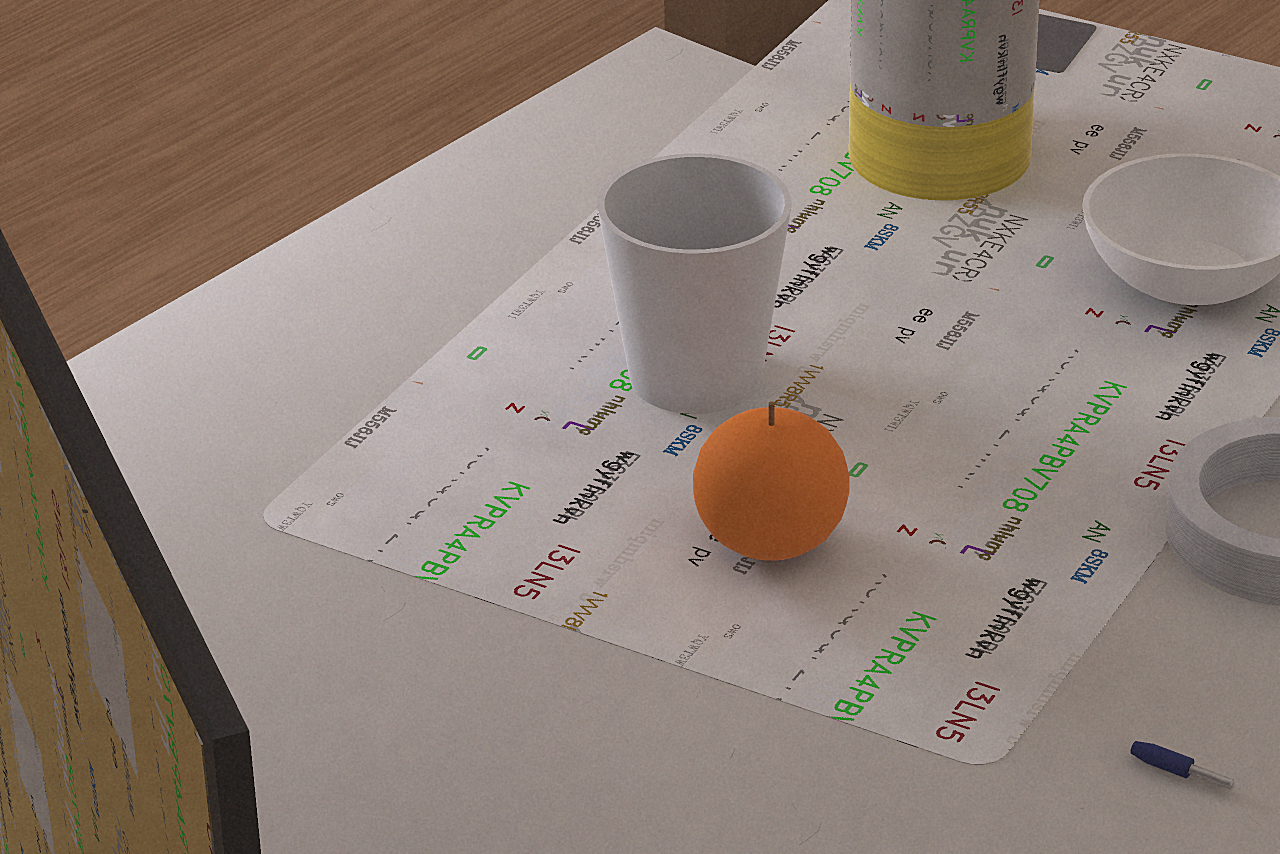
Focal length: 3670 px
Measured from the camera, the cup near (695, 296) is 1.5 m away.
Point (591, 802) appears at a camera distance of 1.4 m.
In the real scene, point (381, 829) and the cup near (695, 296) are separated by 0.3 m, point to point.
